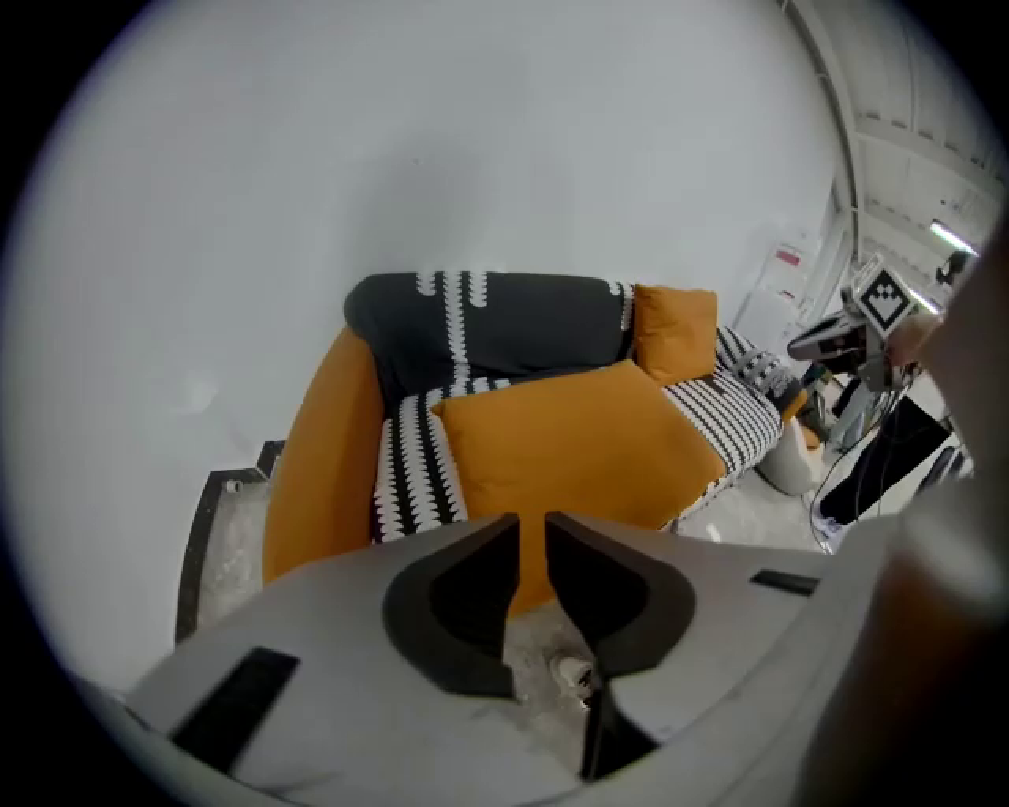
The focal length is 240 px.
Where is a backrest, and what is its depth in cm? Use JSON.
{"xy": [435, 328], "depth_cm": 56.2}
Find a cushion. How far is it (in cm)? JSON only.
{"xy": [673, 323], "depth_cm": 65.7}
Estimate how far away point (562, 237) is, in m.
0.601
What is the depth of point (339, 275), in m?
0.457
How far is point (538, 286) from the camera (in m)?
0.633
